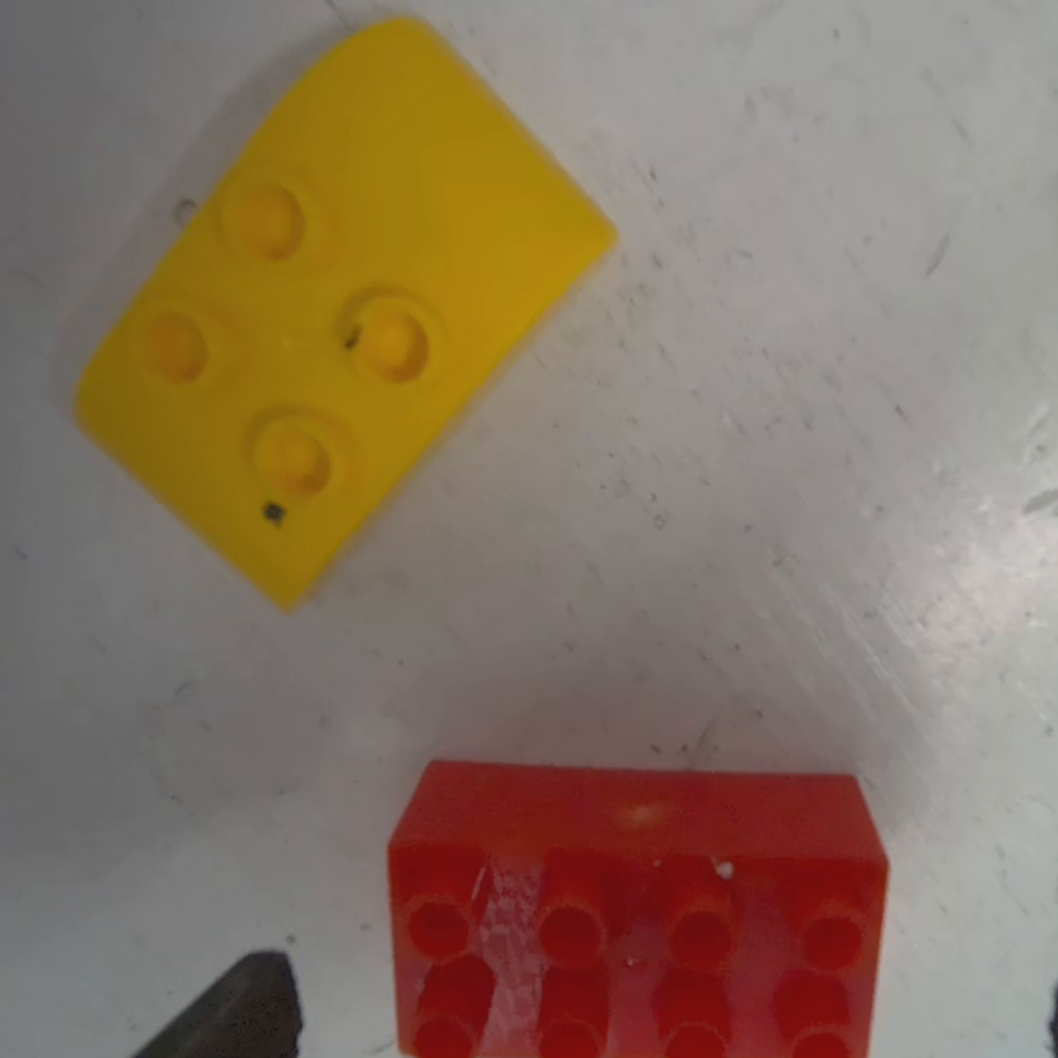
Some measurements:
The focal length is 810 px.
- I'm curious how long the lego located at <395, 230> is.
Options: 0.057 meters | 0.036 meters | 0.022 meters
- 0.057 meters
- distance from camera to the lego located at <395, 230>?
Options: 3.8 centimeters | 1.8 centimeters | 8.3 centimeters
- 8.3 centimeters
